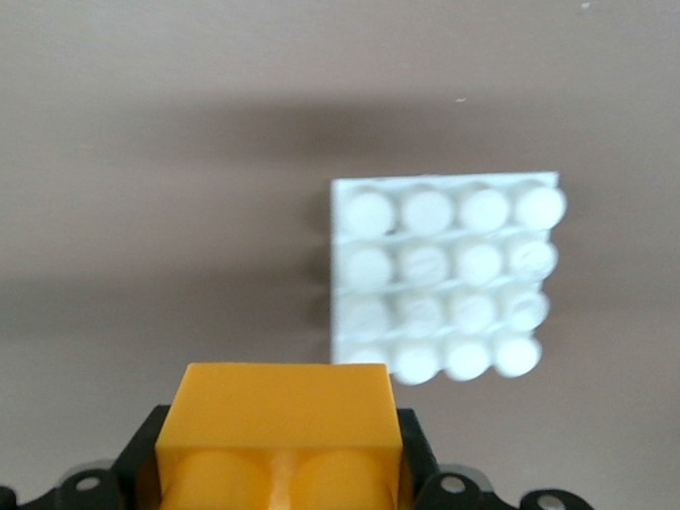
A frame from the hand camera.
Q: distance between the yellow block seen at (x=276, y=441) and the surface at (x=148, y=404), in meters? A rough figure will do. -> Just about 0.23m.
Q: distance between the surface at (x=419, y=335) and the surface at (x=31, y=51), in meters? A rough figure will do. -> Just about 0.25m.
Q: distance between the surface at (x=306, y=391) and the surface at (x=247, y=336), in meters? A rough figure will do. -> Just about 0.17m.
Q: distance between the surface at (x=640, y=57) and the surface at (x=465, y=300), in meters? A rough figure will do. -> Just about 0.16m.
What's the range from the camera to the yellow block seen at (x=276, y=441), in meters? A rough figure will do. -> The depth is 0.12m.
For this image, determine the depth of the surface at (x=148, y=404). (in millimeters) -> Around 319mm.
